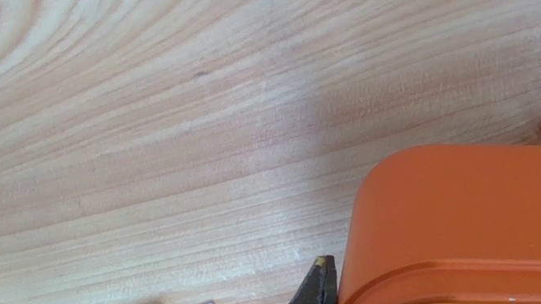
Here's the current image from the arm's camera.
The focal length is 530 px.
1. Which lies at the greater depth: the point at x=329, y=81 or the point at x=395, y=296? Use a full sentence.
Between the point at x=329, y=81 and the point at x=395, y=296, the object deeper in the scene is the point at x=329, y=81.
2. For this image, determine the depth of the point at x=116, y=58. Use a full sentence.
The point at x=116, y=58 has a depth from the camera of 18.3 cm.
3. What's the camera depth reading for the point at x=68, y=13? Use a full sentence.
From where the picture was taken, the point at x=68, y=13 is about 18.3 cm away.
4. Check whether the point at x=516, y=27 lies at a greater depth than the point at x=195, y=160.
no
